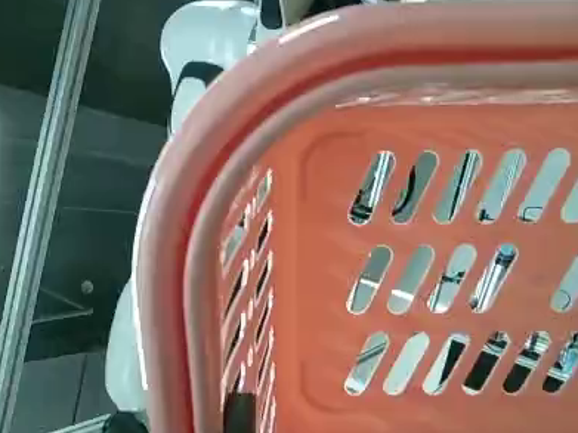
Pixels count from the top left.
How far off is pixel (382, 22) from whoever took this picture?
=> Close to 8.7 cm.
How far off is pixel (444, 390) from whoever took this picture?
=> Close to 28.1 cm.
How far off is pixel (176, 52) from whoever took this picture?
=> Close to 58.3 cm.
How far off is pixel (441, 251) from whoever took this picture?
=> Close to 25.8 cm.
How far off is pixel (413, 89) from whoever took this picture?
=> Close to 9.3 cm.
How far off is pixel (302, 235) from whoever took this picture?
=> Close to 24.3 cm.
